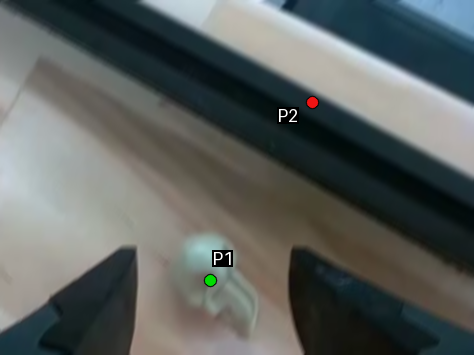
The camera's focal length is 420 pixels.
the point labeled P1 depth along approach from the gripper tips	14 millimetres
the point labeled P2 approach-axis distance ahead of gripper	18 millimetres
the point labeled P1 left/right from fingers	left by 2 millimetres
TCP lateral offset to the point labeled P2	right by 24 millimetres
